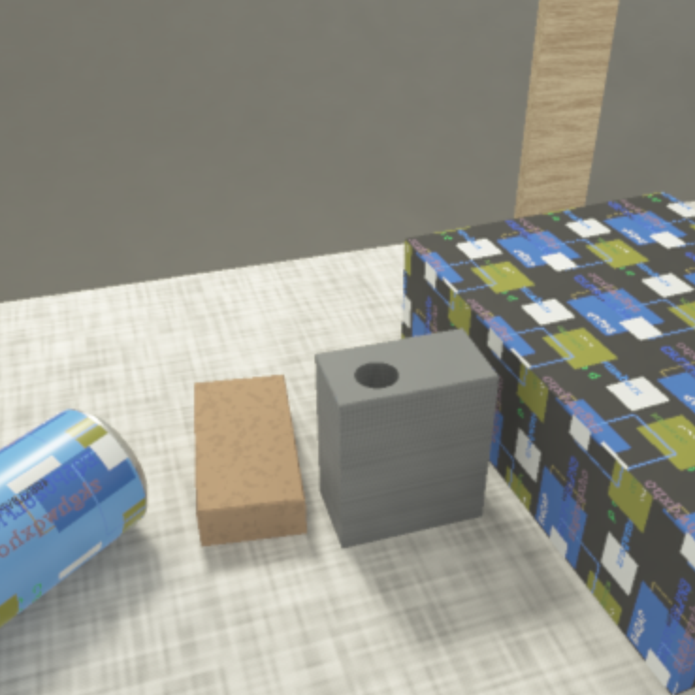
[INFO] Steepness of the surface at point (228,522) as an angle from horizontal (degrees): 90
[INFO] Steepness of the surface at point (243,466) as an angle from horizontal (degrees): 0
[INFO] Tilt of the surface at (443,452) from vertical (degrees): 0
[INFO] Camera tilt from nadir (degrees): 56
